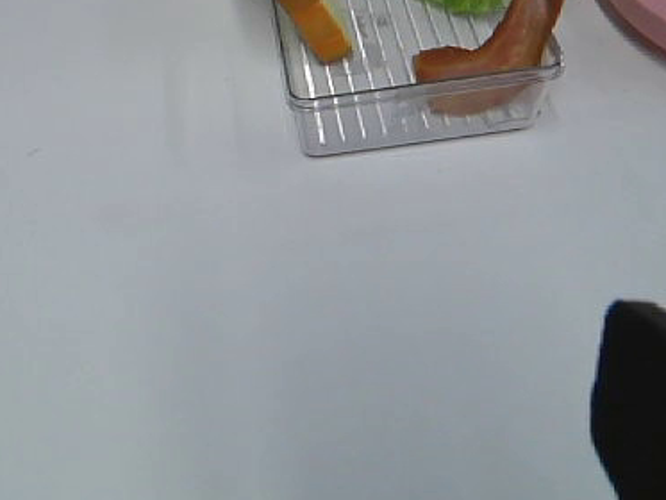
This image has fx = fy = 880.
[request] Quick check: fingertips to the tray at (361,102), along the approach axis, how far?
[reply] 29.9 cm.
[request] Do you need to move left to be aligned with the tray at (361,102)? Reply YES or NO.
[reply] NO
